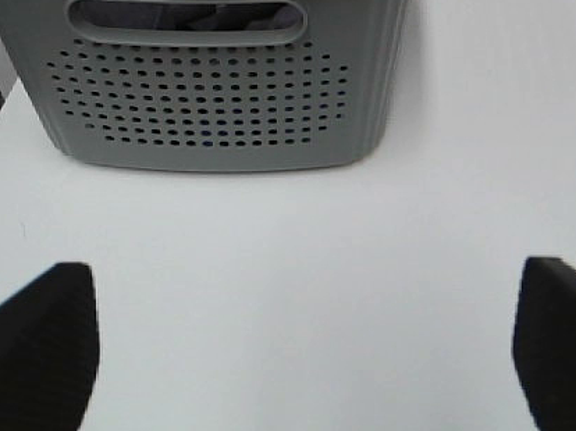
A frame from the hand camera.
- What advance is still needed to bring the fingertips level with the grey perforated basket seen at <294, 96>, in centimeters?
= 27.6
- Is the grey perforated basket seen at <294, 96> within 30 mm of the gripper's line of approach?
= No
